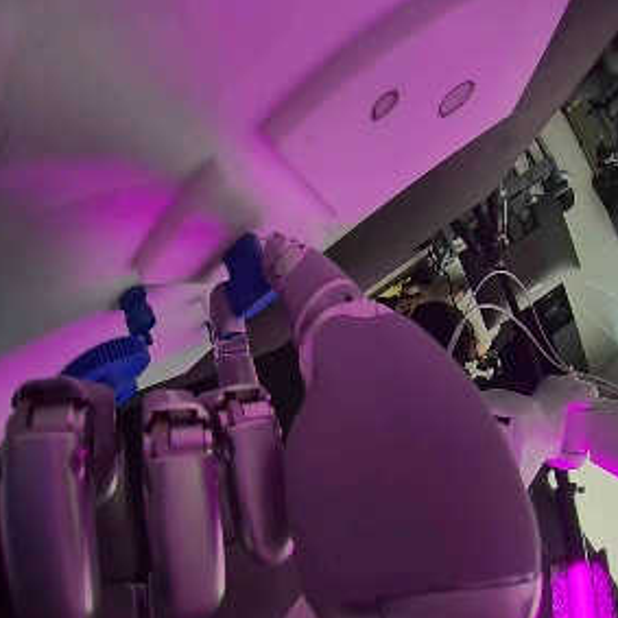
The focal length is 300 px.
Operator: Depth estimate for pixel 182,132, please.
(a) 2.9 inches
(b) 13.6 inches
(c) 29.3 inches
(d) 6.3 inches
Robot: a
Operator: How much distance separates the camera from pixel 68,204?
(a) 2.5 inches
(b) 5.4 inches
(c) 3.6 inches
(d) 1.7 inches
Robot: a
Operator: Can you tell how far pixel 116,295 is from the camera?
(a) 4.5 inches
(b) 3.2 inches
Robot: a
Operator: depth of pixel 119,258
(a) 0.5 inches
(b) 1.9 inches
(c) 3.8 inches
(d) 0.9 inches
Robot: c
